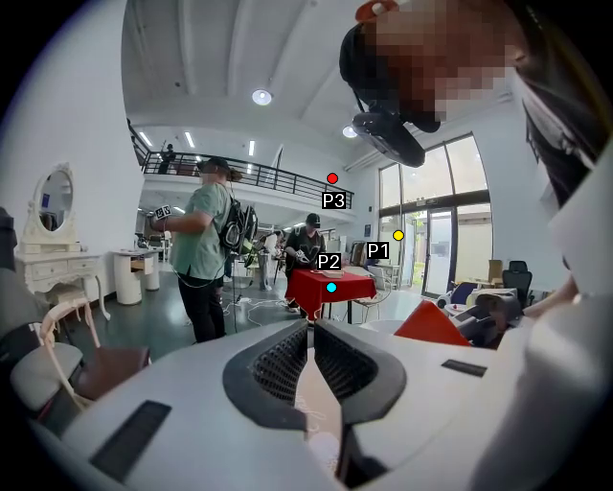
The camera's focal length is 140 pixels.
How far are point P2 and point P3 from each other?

5.5 m.

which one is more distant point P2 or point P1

Point P1.

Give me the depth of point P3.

5.7 m.

